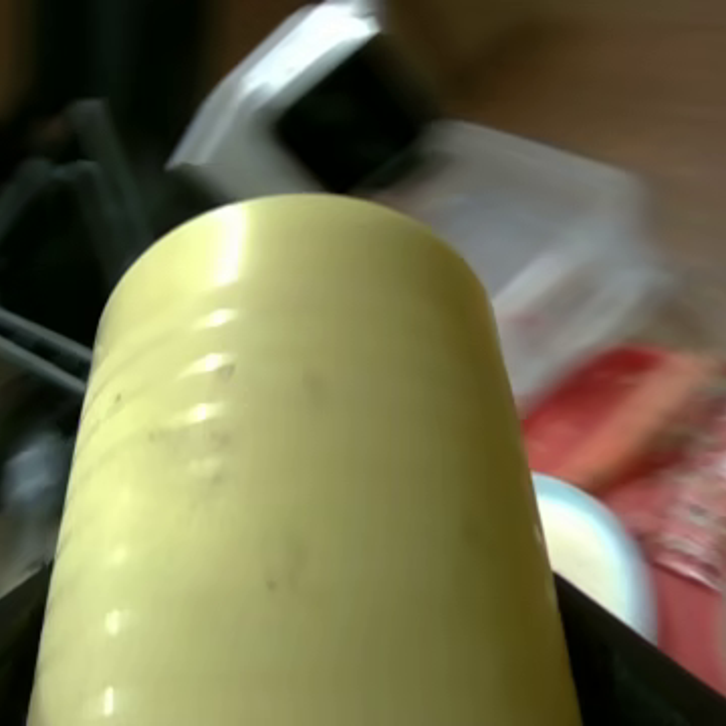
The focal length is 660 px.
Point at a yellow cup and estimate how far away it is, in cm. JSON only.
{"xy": [305, 581], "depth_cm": 6.7}
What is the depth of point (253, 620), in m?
0.065
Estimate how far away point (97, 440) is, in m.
0.086
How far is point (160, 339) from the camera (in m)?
0.086
